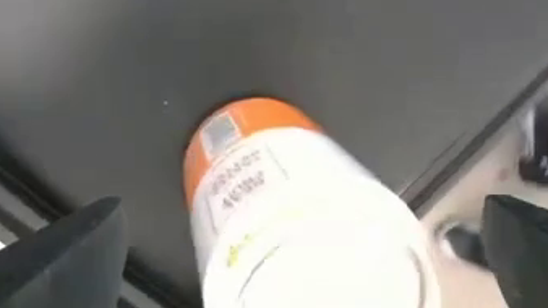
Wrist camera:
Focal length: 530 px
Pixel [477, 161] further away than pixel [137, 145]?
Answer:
yes
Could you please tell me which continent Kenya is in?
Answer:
Africa.
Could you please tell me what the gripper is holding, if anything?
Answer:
The gripper does not appear to be holding anything.
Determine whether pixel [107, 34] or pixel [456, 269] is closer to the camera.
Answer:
pixel [107, 34]
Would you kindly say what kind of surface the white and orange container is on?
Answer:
The container is on a dark grey surface.
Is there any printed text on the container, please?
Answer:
Yes, there is.
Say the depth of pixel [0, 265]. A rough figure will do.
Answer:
approx. 0.07 m
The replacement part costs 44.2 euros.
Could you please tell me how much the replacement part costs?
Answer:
The replacement part costs 44.2 euros.
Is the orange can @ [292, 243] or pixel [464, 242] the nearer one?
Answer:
the orange can @ [292, 243]
